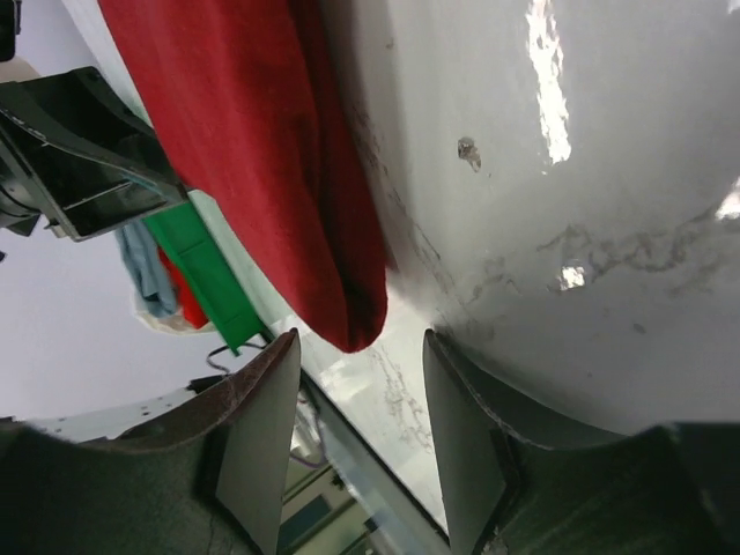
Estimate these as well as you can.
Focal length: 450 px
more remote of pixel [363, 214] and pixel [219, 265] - pixel [219, 265]
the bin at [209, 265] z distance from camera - 25.0 inches
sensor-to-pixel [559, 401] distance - 4.2 inches
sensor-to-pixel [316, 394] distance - 22.4 inches
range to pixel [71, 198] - 11.7 inches
